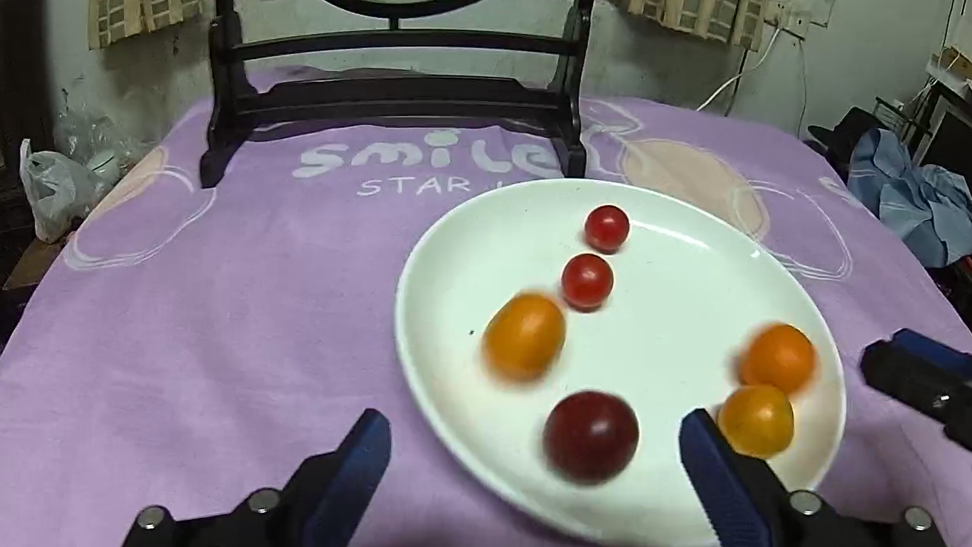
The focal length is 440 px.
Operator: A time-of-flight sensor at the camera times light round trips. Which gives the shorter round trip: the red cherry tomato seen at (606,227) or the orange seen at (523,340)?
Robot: the orange
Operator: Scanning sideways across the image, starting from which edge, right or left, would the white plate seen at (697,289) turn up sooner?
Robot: right
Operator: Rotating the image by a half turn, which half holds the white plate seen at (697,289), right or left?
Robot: left
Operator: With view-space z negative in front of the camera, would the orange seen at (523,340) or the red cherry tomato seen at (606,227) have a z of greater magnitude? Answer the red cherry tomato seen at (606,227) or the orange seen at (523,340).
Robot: the red cherry tomato
